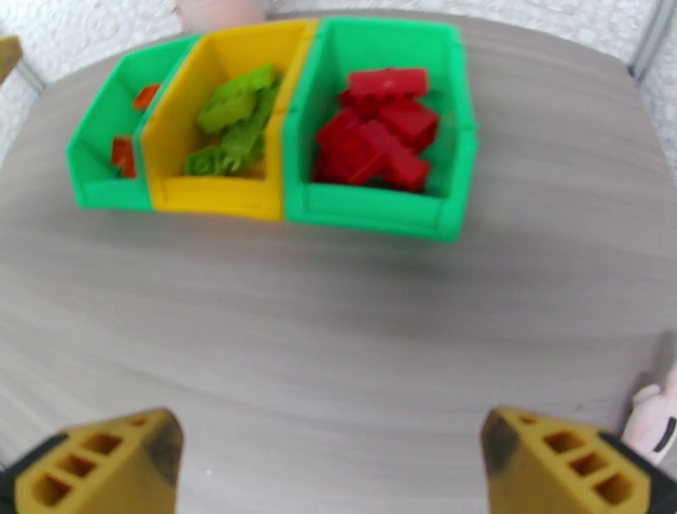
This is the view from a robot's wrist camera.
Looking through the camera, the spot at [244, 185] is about 24.2cm away.
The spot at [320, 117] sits 25.8cm from the camera.
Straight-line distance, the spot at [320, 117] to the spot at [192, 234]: 14.6cm.
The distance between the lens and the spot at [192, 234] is 29.0cm.
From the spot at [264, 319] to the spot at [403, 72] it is 21.9cm.
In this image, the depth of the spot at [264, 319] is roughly 25.6cm.
